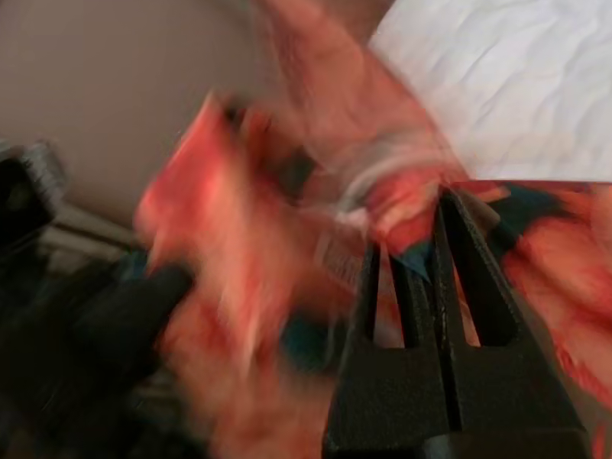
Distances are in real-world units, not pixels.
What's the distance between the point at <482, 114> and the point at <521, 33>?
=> 118 mm
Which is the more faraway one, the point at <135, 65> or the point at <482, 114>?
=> the point at <135, 65>
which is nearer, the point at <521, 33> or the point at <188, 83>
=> the point at <521, 33>
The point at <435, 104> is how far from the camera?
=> 640 mm
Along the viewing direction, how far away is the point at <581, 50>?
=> 502 mm
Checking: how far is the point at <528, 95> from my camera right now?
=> 535 mm
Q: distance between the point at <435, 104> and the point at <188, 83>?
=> 843 mm
